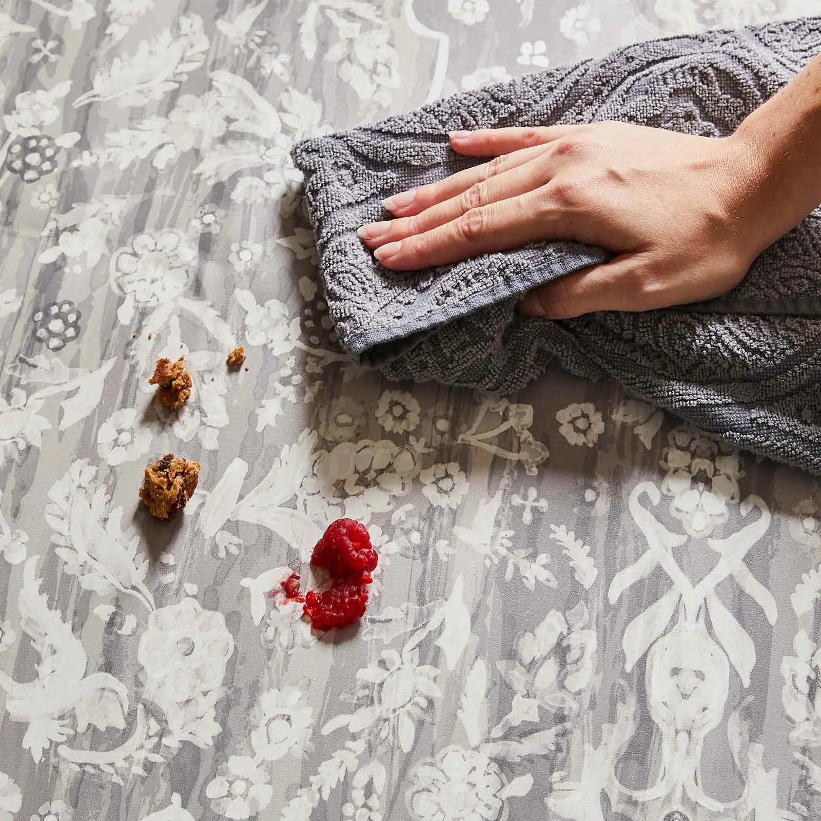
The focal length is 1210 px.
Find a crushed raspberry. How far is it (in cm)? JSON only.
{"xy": [343, 573], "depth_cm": 49.2}
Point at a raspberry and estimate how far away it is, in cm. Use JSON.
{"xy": [345, 550], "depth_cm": 48.8}
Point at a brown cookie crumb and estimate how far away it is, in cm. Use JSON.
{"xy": [169, 485], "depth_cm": 49.7}
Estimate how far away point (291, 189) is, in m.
0.556
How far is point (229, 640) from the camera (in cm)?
48.6
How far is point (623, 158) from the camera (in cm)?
49.7
